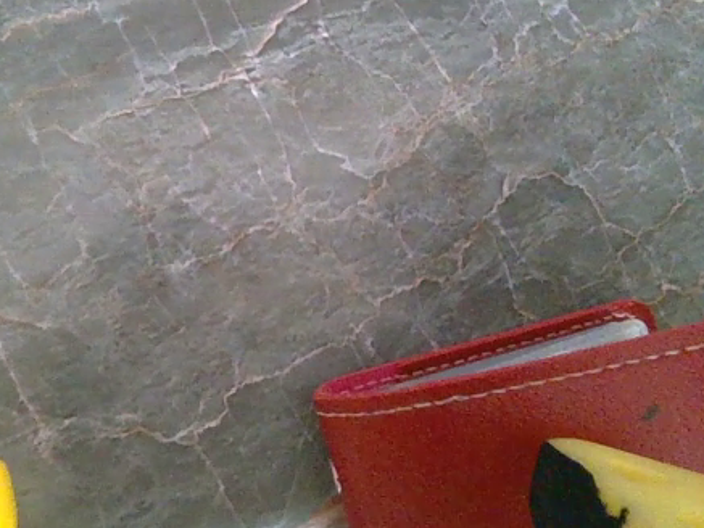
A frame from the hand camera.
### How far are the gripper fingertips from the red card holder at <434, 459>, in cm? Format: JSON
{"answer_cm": 2.9}

